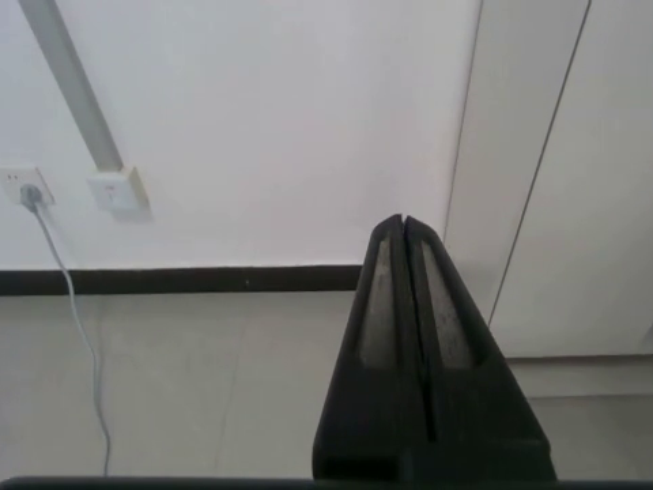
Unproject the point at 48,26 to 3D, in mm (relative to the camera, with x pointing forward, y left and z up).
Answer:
(588, 348, 274)

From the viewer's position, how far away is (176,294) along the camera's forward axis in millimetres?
901

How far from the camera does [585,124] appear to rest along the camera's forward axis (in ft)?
1.244

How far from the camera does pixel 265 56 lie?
2.018ft

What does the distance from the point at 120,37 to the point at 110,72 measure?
5.3 cm

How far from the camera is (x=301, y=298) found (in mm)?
884

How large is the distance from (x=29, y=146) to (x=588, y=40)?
2.490 feet

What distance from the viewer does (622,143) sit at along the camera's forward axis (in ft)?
1.287

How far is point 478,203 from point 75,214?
2.178 feet

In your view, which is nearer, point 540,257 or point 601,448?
point 540,257

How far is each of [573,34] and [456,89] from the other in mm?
306

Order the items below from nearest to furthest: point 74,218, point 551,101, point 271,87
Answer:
point 551,101 → point 271,87 → point 74,218

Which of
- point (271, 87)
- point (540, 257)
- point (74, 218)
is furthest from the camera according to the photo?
point (74, 218)

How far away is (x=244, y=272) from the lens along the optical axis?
86.0cm

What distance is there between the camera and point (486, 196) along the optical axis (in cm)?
55.4

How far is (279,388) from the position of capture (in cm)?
77.1

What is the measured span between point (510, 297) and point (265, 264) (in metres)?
0.472

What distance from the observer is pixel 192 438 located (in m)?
0.725

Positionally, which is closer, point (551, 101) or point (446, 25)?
point (551, 101)

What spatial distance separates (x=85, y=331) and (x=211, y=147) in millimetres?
442

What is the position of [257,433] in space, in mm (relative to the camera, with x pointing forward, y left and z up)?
(724, 111, -304)

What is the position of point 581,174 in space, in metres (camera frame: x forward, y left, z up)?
(0.416, -0.250, 0.069)
